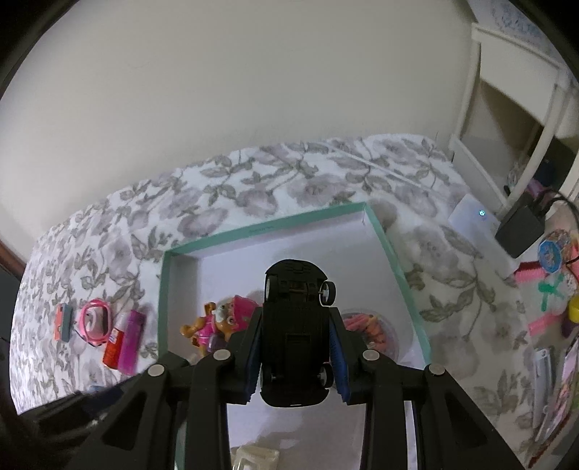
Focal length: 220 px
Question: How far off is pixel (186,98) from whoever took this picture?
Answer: 270 millimetres

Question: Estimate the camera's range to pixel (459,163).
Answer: 344 millimetres

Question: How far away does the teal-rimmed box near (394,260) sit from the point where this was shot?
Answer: 189 millimetres

